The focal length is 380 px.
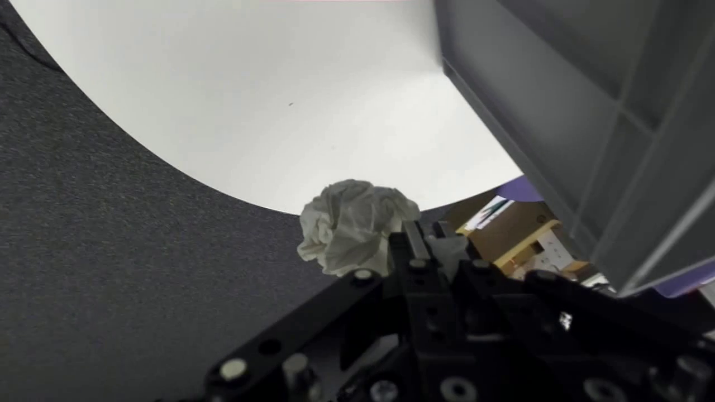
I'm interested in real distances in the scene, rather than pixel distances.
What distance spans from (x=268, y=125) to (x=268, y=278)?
1985 mm

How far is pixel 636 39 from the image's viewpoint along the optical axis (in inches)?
9.48

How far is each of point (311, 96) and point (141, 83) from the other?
0.238m

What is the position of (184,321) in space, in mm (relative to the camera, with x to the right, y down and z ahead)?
(-1114, 810, 2548)

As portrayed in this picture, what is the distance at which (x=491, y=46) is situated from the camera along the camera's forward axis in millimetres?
448

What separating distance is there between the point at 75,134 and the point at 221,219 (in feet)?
2.370

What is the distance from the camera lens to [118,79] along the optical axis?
1.635ft

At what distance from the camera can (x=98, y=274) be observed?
192.6cm

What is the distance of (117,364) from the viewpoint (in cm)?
272.2

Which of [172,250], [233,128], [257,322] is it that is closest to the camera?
[233,128]

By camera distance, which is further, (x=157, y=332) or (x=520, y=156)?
(x=157, y=332)

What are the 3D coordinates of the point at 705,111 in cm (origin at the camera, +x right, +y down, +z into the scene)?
(19.1, -4.8, 20.7)

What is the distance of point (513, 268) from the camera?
7.796 feet

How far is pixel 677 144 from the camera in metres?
0.235

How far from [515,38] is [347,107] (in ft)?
1.034

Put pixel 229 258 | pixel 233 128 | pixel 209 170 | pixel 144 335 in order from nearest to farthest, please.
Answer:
pixel 233 128 → pixel 209 170 → pixel 229 258 → pixel 144 335

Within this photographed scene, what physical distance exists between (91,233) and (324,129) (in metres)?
1.538

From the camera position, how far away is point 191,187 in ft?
5.501

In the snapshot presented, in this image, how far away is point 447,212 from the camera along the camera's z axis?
249.1 centimetres

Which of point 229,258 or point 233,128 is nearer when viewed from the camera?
point 233,128

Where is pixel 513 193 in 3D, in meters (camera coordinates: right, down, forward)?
(0.602, -0.026, 1.423)

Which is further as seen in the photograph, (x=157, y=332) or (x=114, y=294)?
(x=157, y=332)

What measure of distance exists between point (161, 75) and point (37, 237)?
1.582 metres
